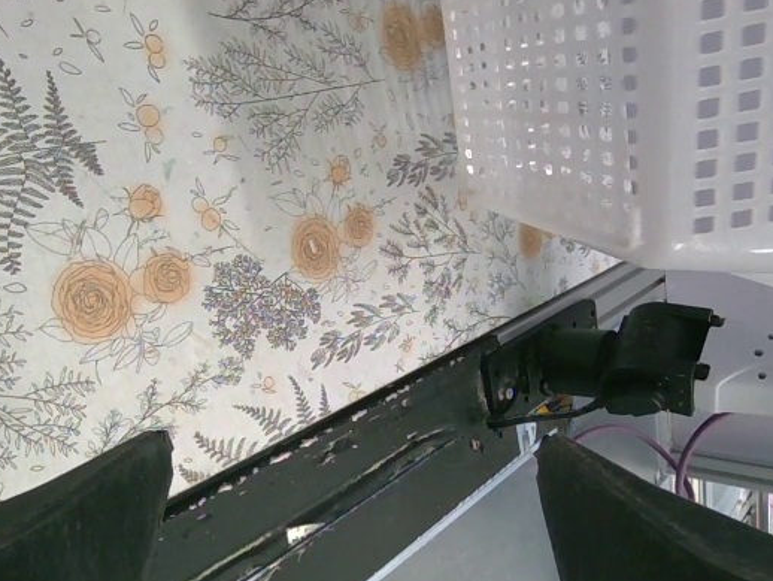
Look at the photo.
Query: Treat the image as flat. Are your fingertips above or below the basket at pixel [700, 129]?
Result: Below.
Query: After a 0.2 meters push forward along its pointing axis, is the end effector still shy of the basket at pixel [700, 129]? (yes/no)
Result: No.
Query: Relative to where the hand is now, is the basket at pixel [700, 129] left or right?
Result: Right.
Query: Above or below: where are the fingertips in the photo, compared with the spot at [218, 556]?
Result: Above.
